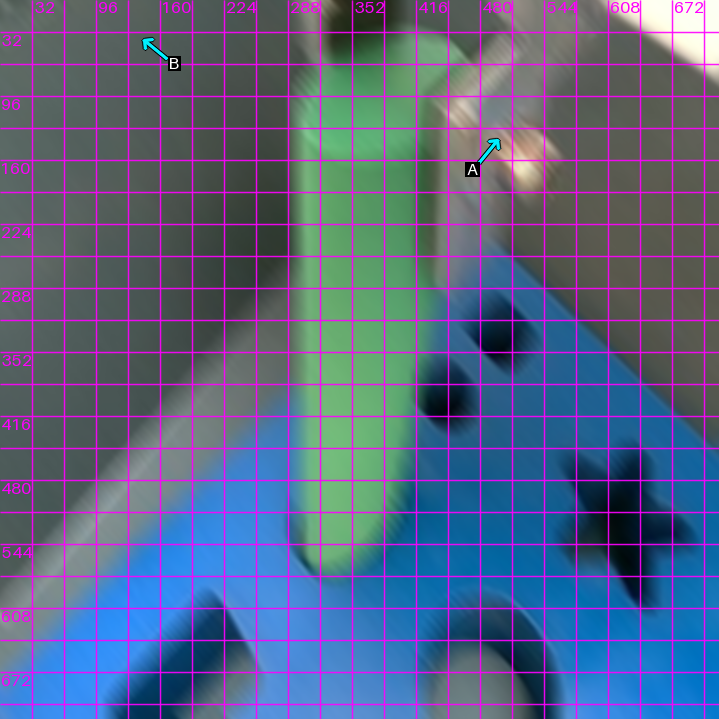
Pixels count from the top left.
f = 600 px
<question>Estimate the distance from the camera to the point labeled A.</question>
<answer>It's roughly 10.8 cm from the lens.</answer>
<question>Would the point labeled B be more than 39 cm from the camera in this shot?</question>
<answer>Nope</answer>
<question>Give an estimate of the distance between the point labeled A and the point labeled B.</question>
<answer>That's roughly 19.0 cm.</answer>
